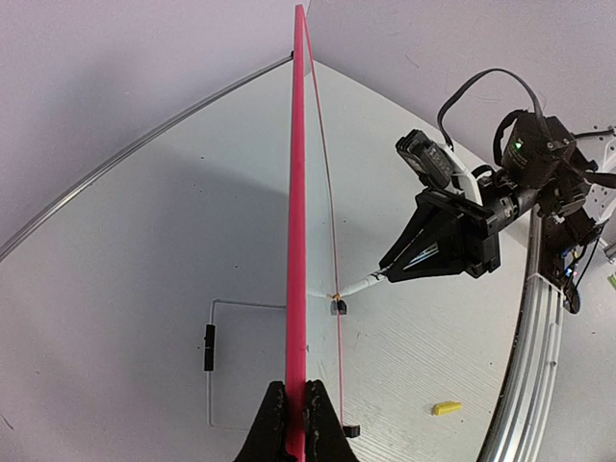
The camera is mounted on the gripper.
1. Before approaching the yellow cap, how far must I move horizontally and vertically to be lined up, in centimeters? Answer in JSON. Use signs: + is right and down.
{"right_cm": 19.0, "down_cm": 28.5}
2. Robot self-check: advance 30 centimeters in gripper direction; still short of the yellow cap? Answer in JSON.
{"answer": false}
